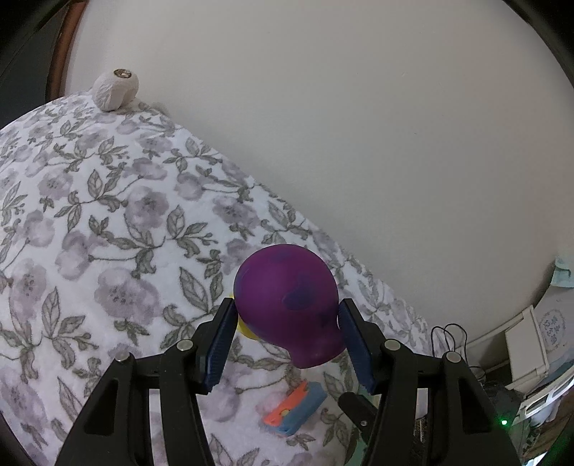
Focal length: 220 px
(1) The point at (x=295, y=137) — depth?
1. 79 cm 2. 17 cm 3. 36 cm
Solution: 3
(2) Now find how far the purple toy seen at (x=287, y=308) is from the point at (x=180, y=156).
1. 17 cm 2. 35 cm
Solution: 2
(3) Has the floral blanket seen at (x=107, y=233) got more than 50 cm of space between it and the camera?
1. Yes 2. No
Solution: 2
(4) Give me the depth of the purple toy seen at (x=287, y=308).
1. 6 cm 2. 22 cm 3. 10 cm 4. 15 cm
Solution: 3
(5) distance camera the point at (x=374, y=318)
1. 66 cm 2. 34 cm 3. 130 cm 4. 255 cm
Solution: 2
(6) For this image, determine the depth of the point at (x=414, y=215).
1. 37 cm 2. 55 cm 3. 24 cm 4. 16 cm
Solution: 1
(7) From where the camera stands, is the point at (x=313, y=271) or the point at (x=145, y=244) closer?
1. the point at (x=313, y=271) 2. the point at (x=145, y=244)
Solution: 1
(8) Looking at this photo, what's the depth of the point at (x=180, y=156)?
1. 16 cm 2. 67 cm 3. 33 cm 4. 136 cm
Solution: 3
